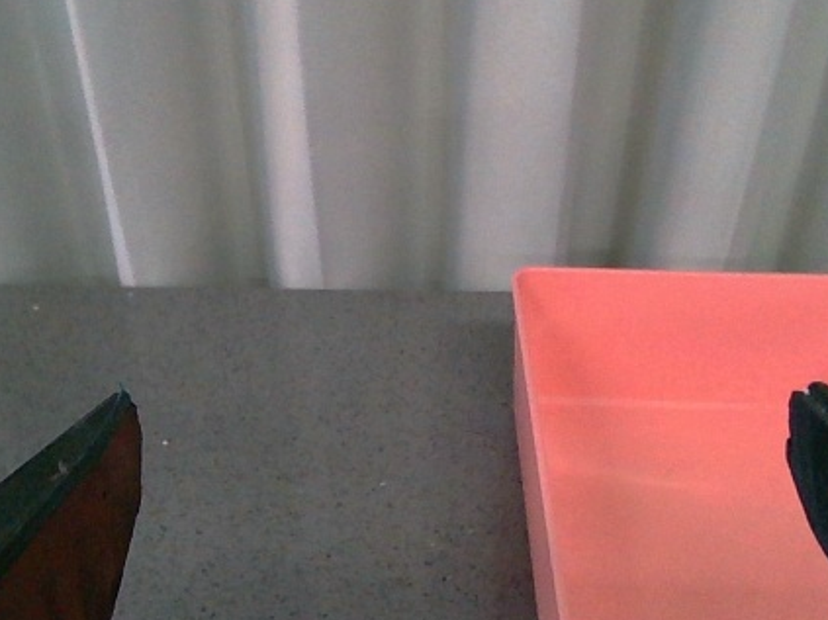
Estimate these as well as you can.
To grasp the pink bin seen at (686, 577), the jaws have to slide right.
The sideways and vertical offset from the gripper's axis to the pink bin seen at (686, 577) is 6.0 inches right and 11.7 inches down.
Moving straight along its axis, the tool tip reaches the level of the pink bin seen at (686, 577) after 7.6 inches.
